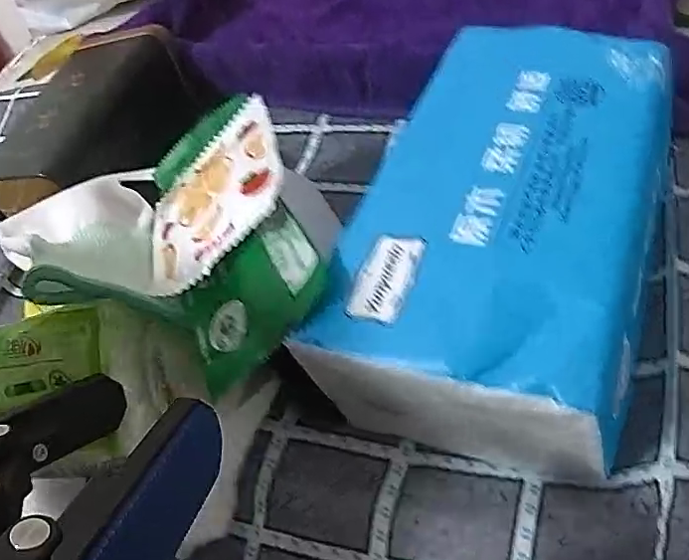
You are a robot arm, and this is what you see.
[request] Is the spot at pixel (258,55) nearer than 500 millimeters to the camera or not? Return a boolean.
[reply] true
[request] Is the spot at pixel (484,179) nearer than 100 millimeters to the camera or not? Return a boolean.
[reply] false
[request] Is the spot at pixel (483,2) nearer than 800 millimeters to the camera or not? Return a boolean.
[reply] true
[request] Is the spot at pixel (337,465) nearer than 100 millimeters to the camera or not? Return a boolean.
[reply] false
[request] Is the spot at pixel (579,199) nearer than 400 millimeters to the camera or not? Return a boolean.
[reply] true
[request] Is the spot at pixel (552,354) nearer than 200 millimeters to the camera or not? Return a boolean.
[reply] true
